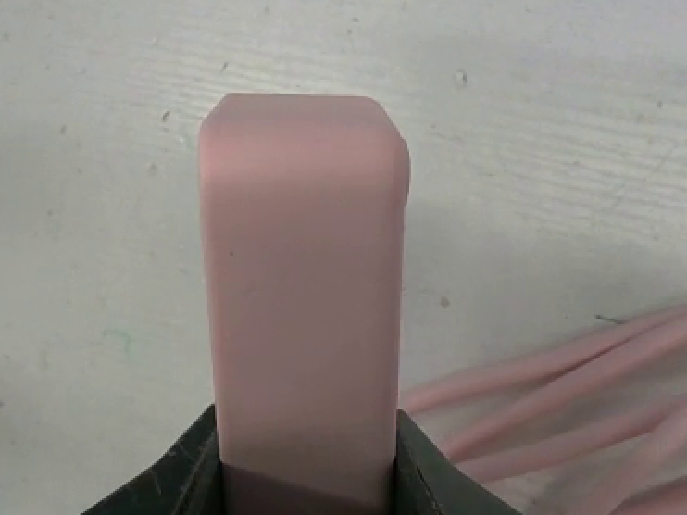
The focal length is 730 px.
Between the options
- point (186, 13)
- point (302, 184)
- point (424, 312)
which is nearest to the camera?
point (302, 184)

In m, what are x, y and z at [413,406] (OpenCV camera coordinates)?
(0.022, 0.047, 0.226)

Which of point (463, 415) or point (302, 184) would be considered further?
point (463, 415)

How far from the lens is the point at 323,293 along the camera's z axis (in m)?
0.100

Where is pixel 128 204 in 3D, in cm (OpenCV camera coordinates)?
(-7.7, -1.8, 26.0)

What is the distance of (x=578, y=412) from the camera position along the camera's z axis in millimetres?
210

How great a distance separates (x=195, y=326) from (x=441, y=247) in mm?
90

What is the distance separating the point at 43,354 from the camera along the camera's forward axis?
274 mm

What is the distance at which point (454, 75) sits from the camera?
0.222 metres

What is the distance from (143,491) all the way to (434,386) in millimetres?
141

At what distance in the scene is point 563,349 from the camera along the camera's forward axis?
21.1cm

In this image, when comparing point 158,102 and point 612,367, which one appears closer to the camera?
point 612,367

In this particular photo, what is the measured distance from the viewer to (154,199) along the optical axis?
0.256 m

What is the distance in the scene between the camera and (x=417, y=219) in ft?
0.741

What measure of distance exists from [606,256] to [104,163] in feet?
0.565

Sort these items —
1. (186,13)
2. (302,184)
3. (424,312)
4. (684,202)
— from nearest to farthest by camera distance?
(302,184), (684,202), (424,312), (186,13)

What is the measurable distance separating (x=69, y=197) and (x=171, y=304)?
0.058m

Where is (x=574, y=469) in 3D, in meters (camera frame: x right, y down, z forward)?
(0.068, 0.062, 0.210)

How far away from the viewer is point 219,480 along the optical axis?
4.22 inches

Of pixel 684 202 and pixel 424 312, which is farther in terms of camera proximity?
pixel 424 312

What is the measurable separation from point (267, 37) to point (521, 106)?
0.276 feet

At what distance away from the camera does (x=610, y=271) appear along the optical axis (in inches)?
8.17

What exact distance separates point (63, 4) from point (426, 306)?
0.559 feet
